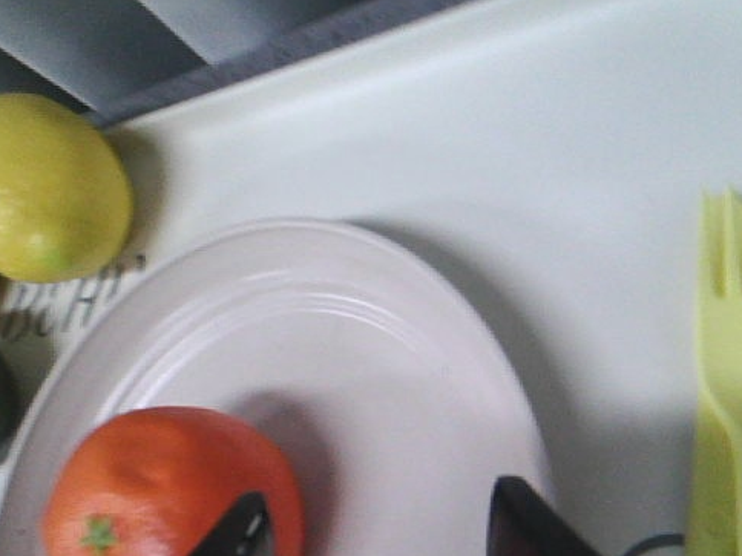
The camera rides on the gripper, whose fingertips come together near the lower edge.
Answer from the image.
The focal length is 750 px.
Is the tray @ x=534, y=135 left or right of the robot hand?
Right
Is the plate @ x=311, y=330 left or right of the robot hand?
Left
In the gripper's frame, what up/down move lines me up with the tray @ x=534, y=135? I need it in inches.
1.9 inches up
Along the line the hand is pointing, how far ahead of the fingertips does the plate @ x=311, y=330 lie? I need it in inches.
5.3 inches
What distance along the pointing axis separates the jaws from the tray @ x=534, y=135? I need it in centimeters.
13.5 centimeters
